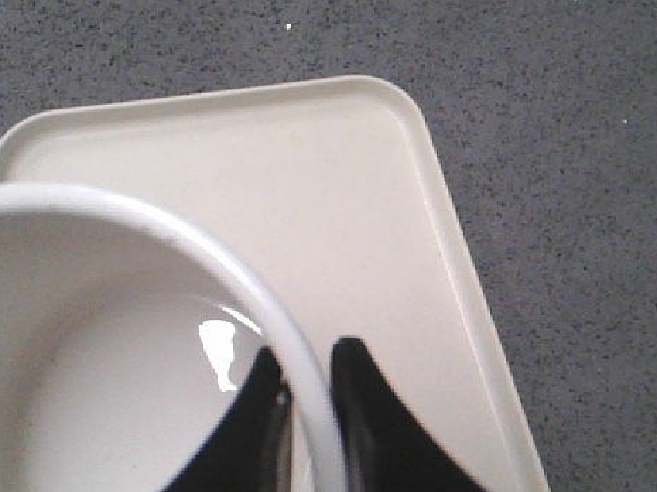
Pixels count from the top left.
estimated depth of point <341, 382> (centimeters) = 9.9
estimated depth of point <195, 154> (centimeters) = 35.7
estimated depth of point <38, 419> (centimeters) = 15.3
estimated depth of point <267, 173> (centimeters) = 36.1
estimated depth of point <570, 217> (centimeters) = 38.6
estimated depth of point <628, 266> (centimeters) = 38.2
